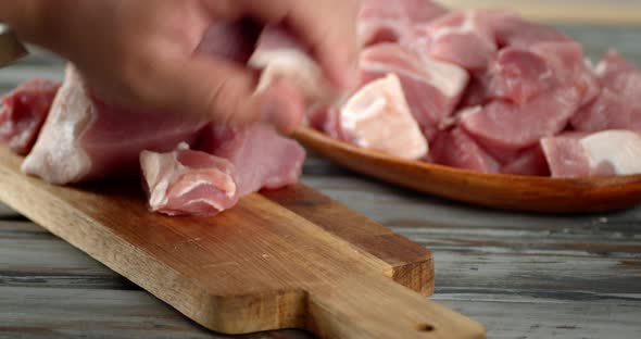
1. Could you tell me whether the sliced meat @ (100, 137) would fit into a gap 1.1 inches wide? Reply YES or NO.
NO
